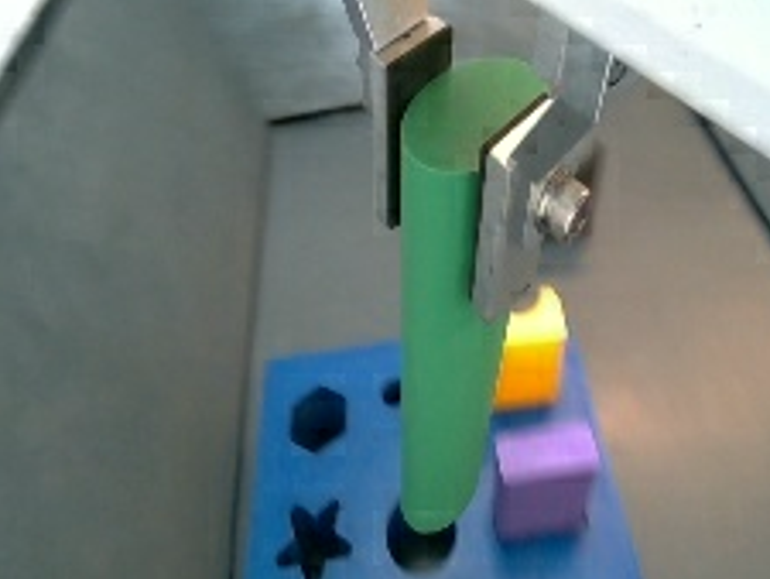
<question>The purple block at (x=545, y=471): how wide? (Unit: centimeters)</question>
<answer>5.2 cm.</answer>
<question>How much is the distance from the purple block at (x=545, y=471) to the yellow notched block at (x=532, y=364)? (Unit: centimeters)</question>
<answer>7.3 cm.</answer>
<question>which is nearer, the yellow notched block at (x=532, y=364) or the purple block at (x=545, y=471)</question>
<answer>The purple block.</answer>
